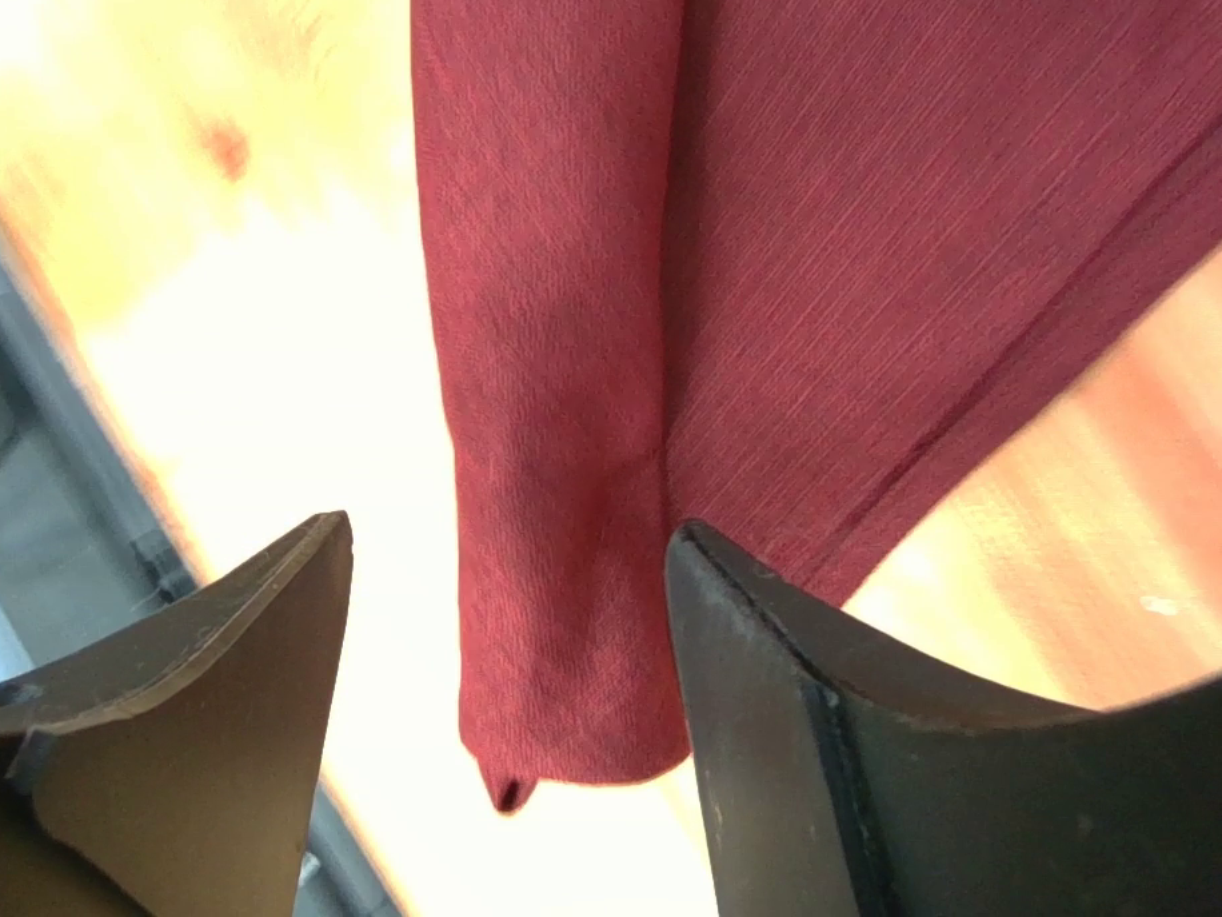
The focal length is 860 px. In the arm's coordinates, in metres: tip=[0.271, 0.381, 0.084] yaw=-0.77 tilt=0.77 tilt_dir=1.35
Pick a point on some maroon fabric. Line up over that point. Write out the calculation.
Maroon fabric: at (823, 184)
Going straight down, the gripper lands at: (585, 476)
Gap right in the image: about 0.041 m
Gap up in the image: about 0.059 m
Image right, in the arm's axes = (cos(yaw), sin(yaw)) = (cos(-0.77), sin(-0.77)) = (0.718, -0.696)
Image up, in the arm's axes = (-sin(yaw), cos(yaw)) = (0.696, 0.718)
Move = gap right * image right + gap up * image up = 0.041 * (0.718, -0.696) + 0.059 * (0.696, 0.718) = (0.071, 0.014) m
Goal = tip + move = (0.271, 0.381) + (0.071, 0.014) = (0.342, 0.395) m
Distance to move = sqrt(0.071^2 + 0.014^2) = 0.072 m
Lined up already (within 0.02 m)? 0.072 >= 0.02, so no
